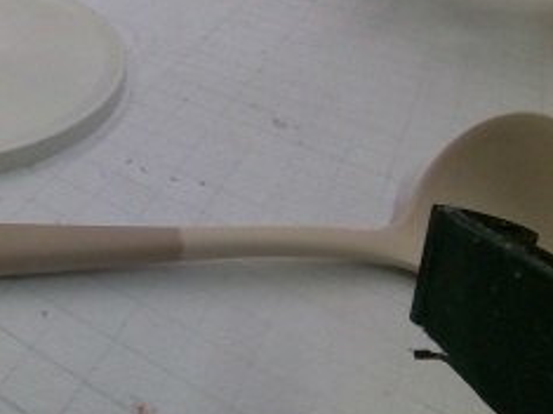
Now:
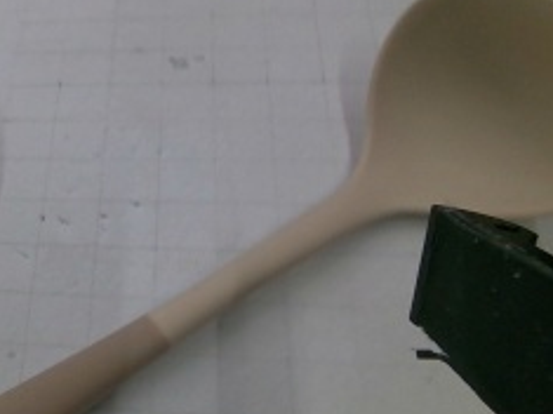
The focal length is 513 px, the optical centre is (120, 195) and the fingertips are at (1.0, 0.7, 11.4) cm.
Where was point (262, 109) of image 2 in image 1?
[329, 172]
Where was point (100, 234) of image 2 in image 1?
[165, 187]
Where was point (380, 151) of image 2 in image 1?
[412, 223]
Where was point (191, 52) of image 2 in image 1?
[292, 122]
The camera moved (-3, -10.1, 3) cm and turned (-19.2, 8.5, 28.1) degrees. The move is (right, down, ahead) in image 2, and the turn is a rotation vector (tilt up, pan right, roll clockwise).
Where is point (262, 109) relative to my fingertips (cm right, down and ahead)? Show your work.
Same point in image 1: (329, 172)
Lens distortion: small
With the camera's turn undone = (329, 172) rotated by (19.2, -8.5, -28.1) degrees = (184, -84)
Parallax in y = -84 - 109 = -193 px
Pixels from centre = -84 - 195 = -279 px
Depth = (focal length · move down - pixels from centre · move ahead) / parallax = (513 · (-10.1) - (-279) · 3) / (-193) = (-5181.3 - (-837)) / (-193) = -4344.3 / (-193) = 22.5 cm
Right of the camera = (x - centre x) · depth / focal length = (262 - 120) · 22.5 / 513 = 6.2 cm
Down from the camera = (y - centre y) · depth / focal length = (109 - 195) · 22.5 / 513 = -3.8 cm
From the fingertips = (right, down, depth) - fingertips = (6.2, -3.8, 22.5) - (1.0, 0.7, 11.4) = (5.2, -4.5, 11.1) cm
Would the fingertips close on that exact spot? no
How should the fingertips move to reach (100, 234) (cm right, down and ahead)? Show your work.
Same point in image 1: (165, 187)
Lens distortion: small
With the camera's turn undone = (165, 187) rotated by (19.2, -8.5, -28.1) degrees = (38, 11)
Parallax in y = 11 - 234 = -223 px
Pixels from centre = 11 - 195 = -184 px
Depth = (focal length · move down - pixels from centre · move ahead) / parallax = (513 · (-10.1) - (-184) · 3) / (-223) = (-5181.3 - (-552)) / (-223) = -4629.3 / (-223) = 20.8 cm
Right of the camera = (x - centre x) · depth / focal length = (100 - 120) · 20.8 / 513 = -0.8 cm
Down from the camera = (y - centre y) · depth / focal length = (234 - 195) · 20.8 / 513 = 1.6 cm
From the fingertips = (right, down, depth) - fingertips = (-0.8, 1.6, 20.8) - (1.0, 0.7, 11.4) = (-1.8, 0.9, 9.4) cm
Would the fingertips close on that exact spot? no
